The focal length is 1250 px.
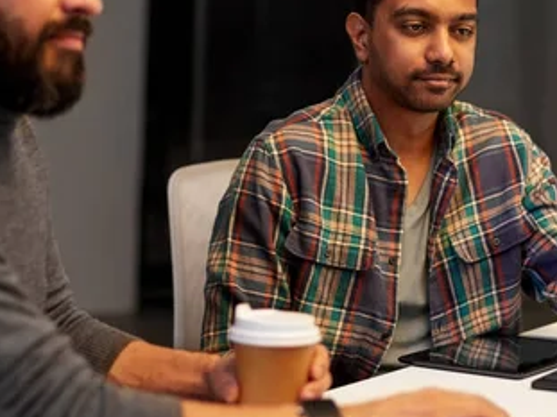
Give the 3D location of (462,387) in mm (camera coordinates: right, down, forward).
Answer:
(233, 226, 1587)

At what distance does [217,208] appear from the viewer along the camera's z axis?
2.16 metres

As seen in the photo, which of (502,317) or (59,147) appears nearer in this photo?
(502,317)

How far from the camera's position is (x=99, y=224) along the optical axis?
4.49m

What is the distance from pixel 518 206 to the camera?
217 cm

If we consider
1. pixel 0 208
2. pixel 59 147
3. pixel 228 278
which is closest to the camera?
pixel 0 208

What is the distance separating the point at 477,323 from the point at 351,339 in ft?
0.71

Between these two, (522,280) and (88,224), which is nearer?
(522,280)

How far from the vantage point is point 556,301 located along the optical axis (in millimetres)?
2081

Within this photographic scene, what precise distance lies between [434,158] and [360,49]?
26 cm

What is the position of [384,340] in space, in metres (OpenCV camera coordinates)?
(0.17, 0.22, 2.06)

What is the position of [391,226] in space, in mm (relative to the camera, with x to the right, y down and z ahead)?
(190, 30, 2109)

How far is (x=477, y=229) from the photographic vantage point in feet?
6.99

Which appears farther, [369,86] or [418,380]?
[369,86]

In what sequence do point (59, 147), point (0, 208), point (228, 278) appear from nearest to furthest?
point (0, 208), point (228, 278), point (59, 147)

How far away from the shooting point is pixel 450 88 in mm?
2141

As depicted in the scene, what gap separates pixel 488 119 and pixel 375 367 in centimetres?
53

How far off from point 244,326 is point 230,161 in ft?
3.48

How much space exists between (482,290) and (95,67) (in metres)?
2.58

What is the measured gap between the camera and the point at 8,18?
136 centimetres

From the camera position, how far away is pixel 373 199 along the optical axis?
2.13m

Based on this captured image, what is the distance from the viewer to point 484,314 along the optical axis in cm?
210

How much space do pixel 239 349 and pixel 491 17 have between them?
305 centimetres
